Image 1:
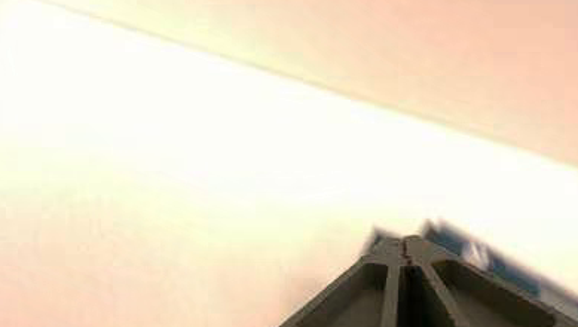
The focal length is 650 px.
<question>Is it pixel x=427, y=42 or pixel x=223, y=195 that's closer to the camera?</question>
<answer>pixel x=223, y=195</answer>
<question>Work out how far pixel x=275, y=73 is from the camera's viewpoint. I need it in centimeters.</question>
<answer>78.0 cm</answer>
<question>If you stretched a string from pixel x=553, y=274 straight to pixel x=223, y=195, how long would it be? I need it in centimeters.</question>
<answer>36.3 cm</answer>
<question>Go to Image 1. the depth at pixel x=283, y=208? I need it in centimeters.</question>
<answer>62.1 cm</answer>
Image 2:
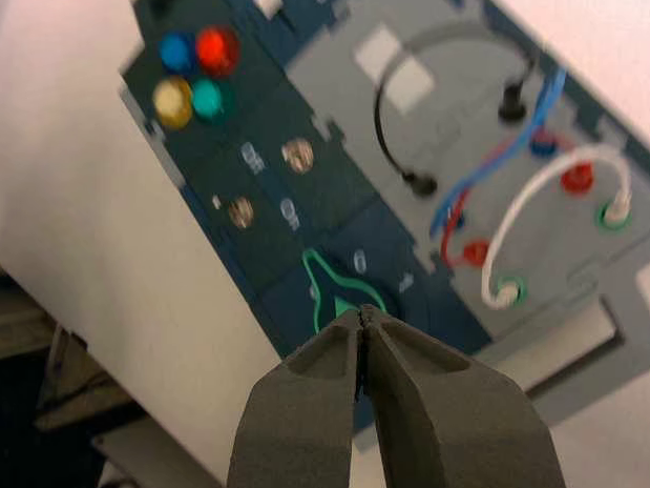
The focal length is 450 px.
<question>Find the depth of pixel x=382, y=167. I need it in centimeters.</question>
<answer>24.5 cm</answer>
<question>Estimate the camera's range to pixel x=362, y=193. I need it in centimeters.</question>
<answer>25.0 cm</answer>
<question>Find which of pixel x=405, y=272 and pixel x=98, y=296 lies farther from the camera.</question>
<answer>pixel x=98, y=296</answer>
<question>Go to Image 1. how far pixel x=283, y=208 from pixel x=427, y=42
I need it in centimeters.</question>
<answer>27.6 cm</answer>
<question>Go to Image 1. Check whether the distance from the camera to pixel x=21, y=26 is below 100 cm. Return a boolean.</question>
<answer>true</answer>
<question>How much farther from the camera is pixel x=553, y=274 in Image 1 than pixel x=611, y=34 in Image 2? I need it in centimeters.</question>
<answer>40.3 cm</answer>
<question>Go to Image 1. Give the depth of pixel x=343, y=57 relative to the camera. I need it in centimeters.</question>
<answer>76.5 cm</answer>
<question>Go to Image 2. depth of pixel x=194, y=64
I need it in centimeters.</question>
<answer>30.5 cm</answer>
